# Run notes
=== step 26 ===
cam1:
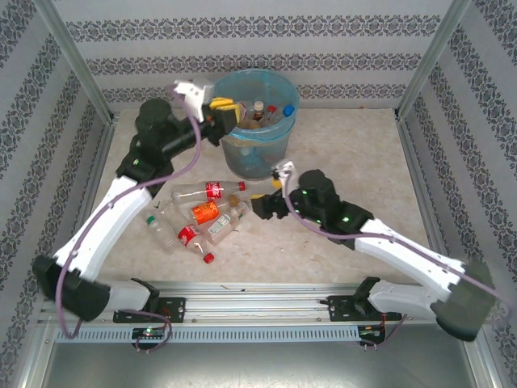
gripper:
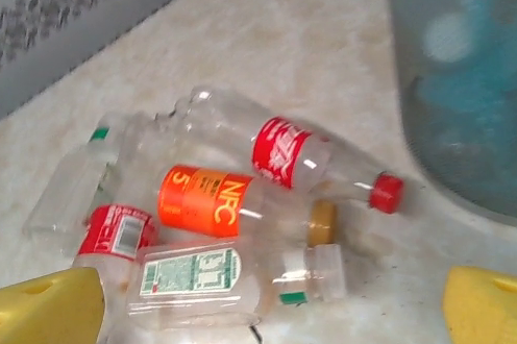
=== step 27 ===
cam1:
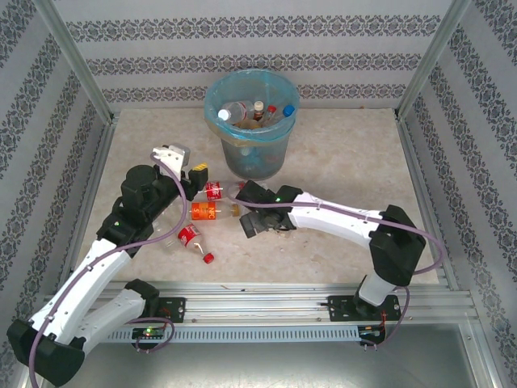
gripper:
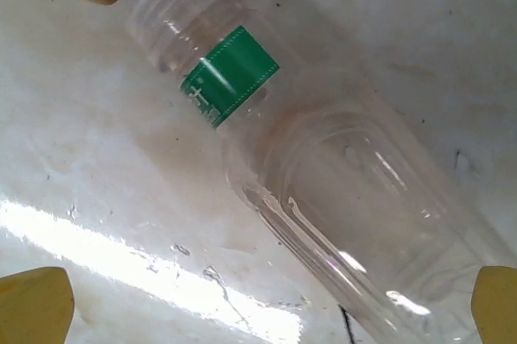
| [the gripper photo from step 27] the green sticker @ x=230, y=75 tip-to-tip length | 2.8 cm |
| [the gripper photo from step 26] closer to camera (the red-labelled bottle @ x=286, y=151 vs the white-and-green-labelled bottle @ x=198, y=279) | the white-and-green-labelled bottle |
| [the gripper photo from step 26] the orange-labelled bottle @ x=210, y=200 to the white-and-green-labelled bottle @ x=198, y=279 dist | 6.4 cm |
